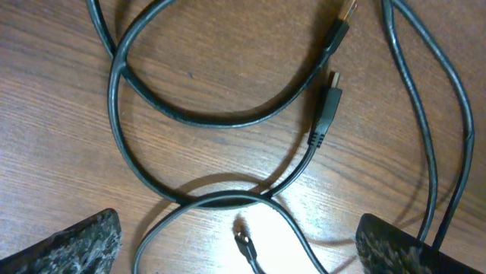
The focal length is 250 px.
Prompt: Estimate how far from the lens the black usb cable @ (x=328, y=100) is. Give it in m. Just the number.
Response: 0.16

